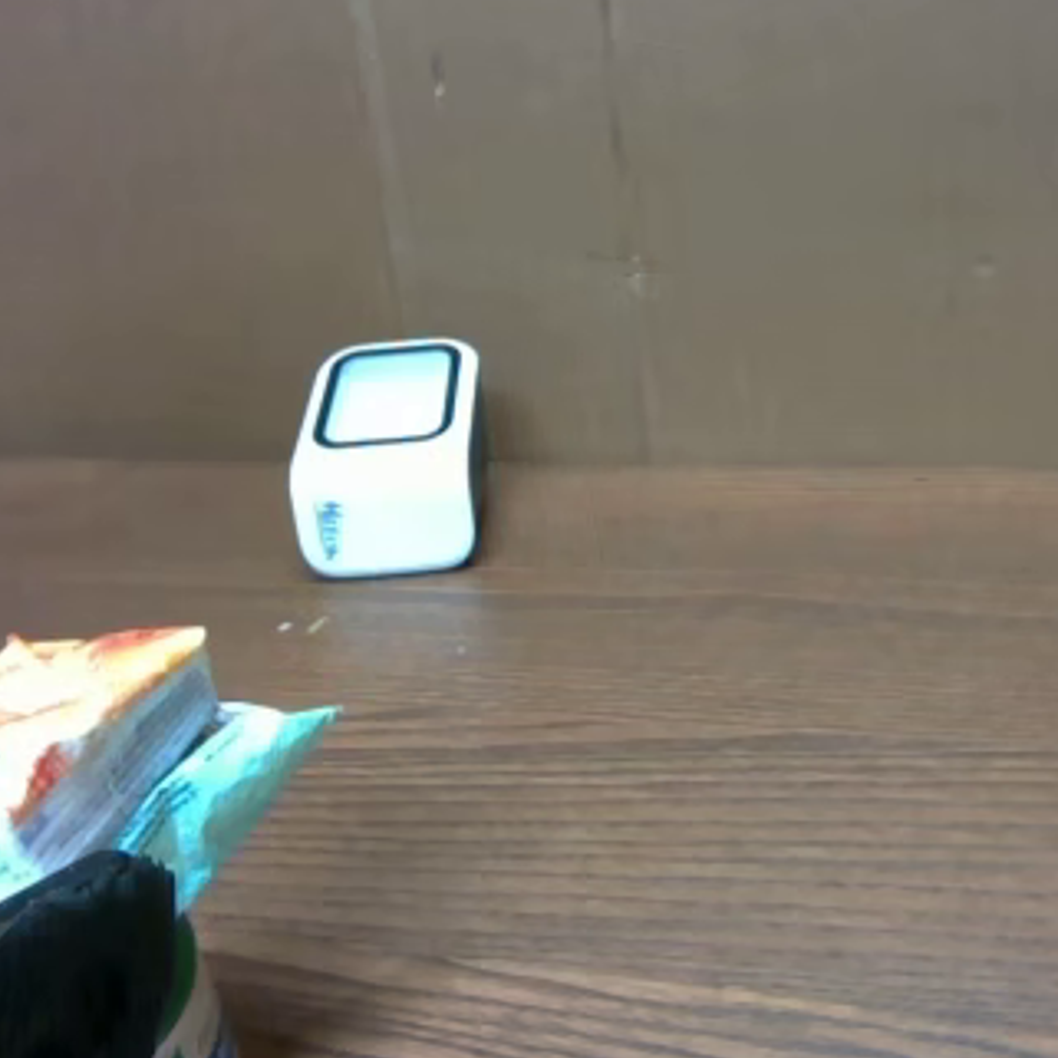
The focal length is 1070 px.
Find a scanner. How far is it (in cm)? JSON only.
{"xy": [393, 456], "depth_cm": 53.3}
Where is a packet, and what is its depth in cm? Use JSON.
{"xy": [1, 795], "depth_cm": 19.5}
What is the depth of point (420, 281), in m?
0.64
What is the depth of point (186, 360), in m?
0.70
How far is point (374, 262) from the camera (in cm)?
64.3
